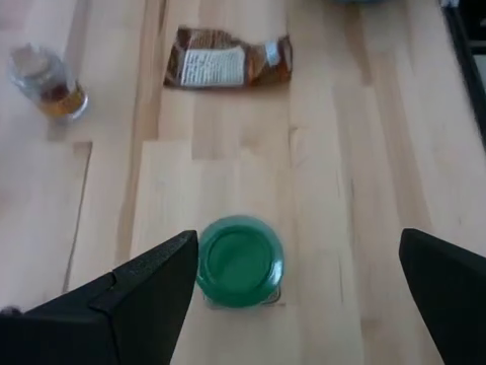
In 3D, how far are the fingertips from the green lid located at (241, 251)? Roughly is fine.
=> 5 centimetres
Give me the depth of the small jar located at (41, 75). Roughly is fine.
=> 25 centimetres
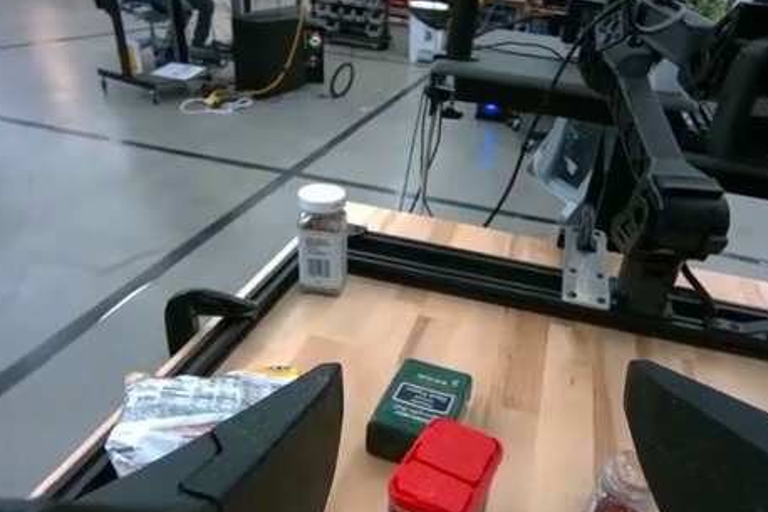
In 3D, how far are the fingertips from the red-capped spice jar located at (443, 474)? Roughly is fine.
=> 20 centimetres
